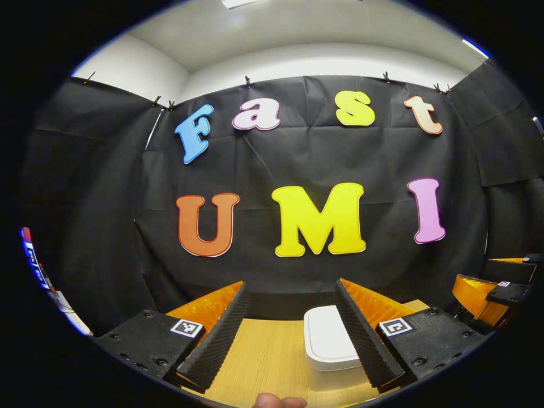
Tell me the distance between point (357, 293) and point (399, 267). Use centimeters.
Answer: 63.1 cm
depth from camera for point (281, 100)
Use centimeters.
Answer: 71.3 cm
How much is the distance from point (162, 268) to point (296, 300), in centimeters?
Answer: 60.9 cm
I need to know which is nearer the camera, point (399, 267) or point (357, 293).
Answer: Point (357, 293)
Checking: how far is point (162, 268) from my camera right now, in centimeters?
Answer: 67.9 cm
Tell me how far into the scene point (388, 175) sits, measured from the camera. Use centimeters.
Answer: 59.2 cm
Depth reading at point (367, 199), in centimeters?
Answer: 60.6 cm
